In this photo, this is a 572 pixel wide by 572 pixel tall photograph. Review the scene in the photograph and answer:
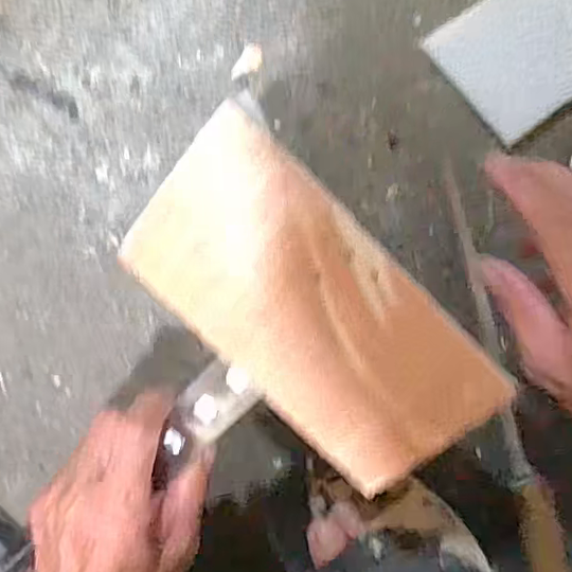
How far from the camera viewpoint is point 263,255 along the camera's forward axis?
0.302 metres

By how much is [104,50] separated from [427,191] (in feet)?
0.845

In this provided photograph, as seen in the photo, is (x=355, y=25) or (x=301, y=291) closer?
(x=301, y=291)

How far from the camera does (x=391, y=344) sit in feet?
0.988

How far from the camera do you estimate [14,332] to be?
0.469m

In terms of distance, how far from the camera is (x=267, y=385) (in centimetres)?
31.7

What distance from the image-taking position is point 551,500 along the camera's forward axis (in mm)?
467

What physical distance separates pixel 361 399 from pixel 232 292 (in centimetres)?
8.2

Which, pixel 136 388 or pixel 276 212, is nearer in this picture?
pixel 276 212

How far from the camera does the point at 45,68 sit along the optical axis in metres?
0.472

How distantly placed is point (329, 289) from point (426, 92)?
241 mm

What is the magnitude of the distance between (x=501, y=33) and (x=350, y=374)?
12.17 inches

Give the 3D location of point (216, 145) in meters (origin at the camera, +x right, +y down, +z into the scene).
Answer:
(-0.031, -0.063, 0.290)

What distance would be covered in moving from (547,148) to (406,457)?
0.939 feet

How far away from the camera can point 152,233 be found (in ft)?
0.997

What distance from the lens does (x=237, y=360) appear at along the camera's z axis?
0.318m

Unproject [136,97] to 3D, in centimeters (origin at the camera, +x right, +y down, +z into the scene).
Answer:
(-10.8, -13.6, 47.2)

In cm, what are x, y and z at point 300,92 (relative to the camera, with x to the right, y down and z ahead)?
(1.1, -14.2, 47.2)

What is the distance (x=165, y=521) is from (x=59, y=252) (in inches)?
8.84

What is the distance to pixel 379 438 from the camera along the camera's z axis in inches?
12.30

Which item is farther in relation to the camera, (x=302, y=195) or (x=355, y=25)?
(x=355, y=25)
